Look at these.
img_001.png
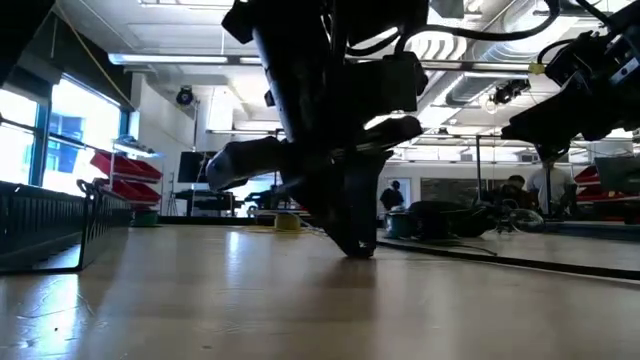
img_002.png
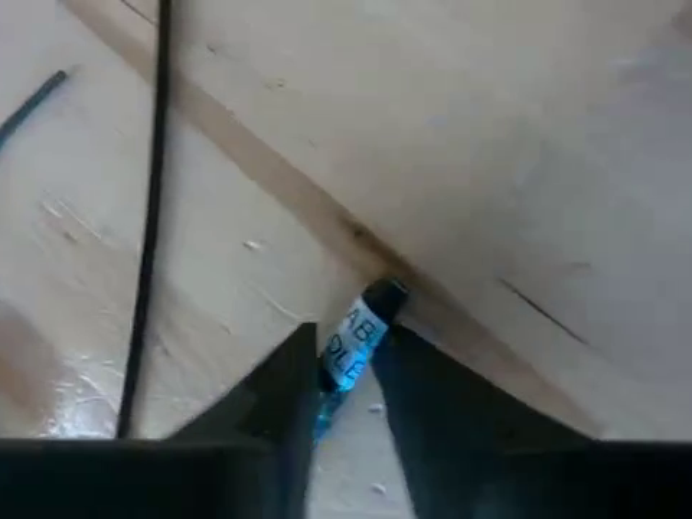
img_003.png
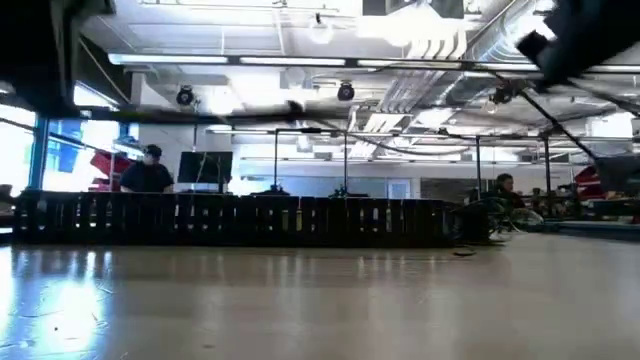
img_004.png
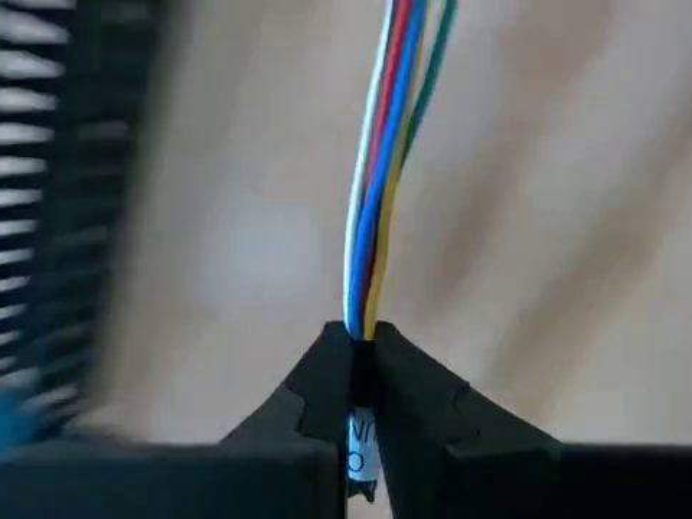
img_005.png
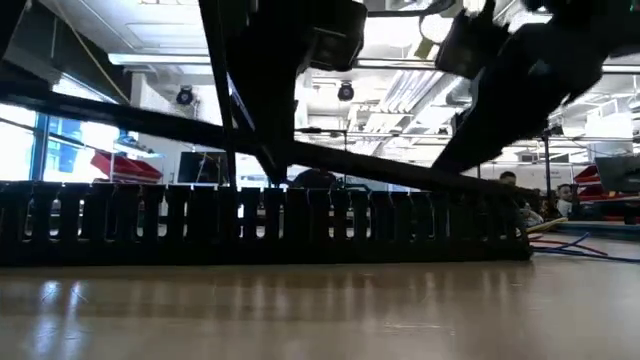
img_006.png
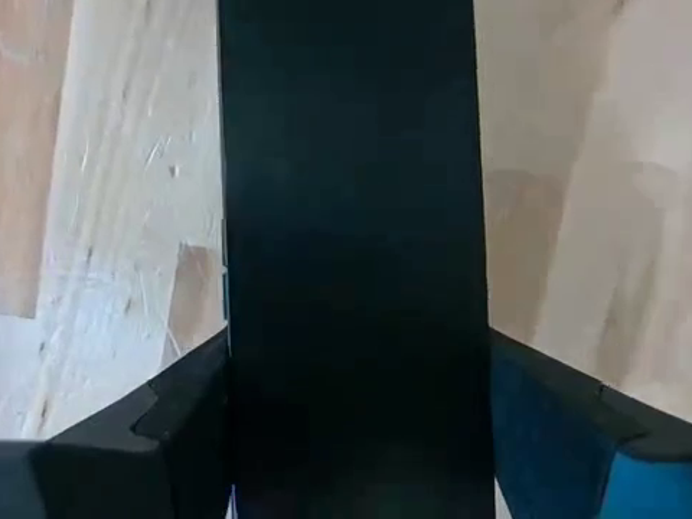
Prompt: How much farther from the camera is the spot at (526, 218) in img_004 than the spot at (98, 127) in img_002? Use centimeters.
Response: 8.8

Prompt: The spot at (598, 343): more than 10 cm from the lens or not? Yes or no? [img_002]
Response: No.

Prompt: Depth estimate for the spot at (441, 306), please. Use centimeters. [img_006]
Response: 8.9

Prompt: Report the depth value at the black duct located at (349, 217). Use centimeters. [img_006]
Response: 8.9

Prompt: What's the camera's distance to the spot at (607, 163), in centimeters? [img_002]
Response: 7.6

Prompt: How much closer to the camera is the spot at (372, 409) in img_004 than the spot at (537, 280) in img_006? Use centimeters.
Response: 8.9

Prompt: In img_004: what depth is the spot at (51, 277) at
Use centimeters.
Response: 21.5

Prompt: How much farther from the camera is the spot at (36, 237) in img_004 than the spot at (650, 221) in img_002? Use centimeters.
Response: 13.4

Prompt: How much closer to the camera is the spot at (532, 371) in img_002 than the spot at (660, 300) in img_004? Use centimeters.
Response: 9.1

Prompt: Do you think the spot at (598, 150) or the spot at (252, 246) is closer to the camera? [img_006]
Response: spot at (252, 246)

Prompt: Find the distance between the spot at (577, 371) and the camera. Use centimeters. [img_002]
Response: 8.3

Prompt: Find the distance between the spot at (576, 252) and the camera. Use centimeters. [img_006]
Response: 18.0

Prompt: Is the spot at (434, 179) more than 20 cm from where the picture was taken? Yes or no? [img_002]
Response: No.

